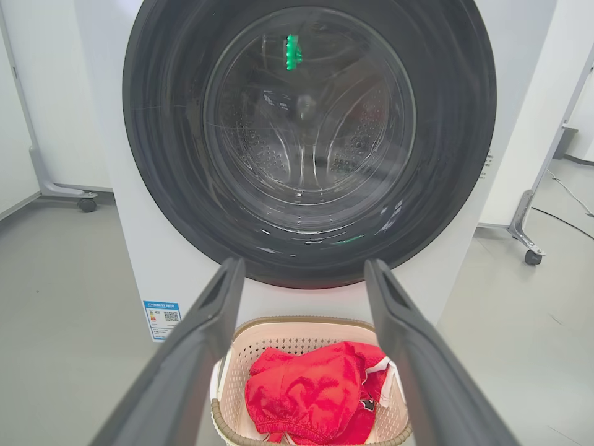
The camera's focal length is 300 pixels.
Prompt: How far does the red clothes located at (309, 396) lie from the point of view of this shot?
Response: About 46.0 cm.

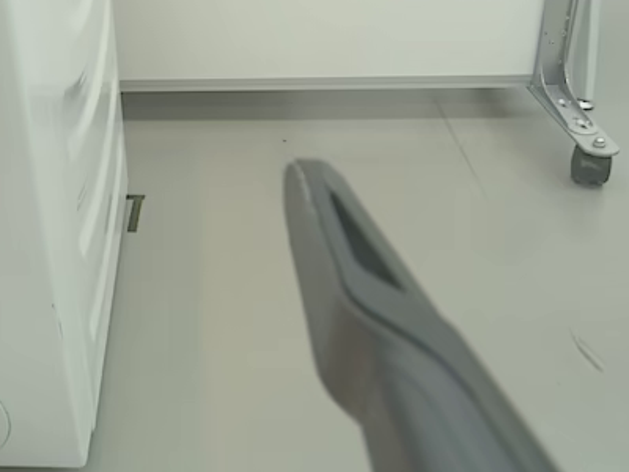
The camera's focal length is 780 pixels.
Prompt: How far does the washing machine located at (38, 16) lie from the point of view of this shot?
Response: About 41.8 cm.

